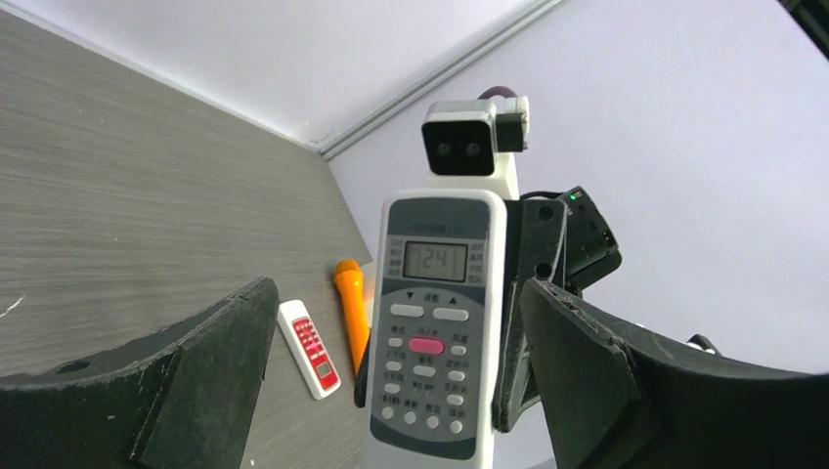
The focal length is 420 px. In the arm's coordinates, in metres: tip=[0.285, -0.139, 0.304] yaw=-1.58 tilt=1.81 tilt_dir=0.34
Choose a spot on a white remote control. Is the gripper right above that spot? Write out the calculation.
White remote control: pixel (439, 297)
Where the gripper would land: below the picture
Gap right in the picture ≈ 0.019 m
Gap up in the picture ≈ 0.012 m
Picture right, in the arm's axes = (cos(yaw), sin(yaw)) = (cos(-1.58), sin(-1.58)) = (-0.009, -1.000)
Picture up, in the arm's axes = (-sin(yaw), cos(yaw)) = (1.000, -0.009)
Move = gap right · picture right + gap up · picture up = 0.019 · (-0.009, -1.000) + 0.012 · (1.000, -0.009) = (0.012, -0.019) m
New position = tip + move = (0.285, -0.139) + (0.012, -0.019) = (0.297, -0.158) m
Distance to move = √(0.012² + (-0.019)²) = 0.022 m
Lined up (within 0.02 m)? 0.022 ≥ 0.02, so no
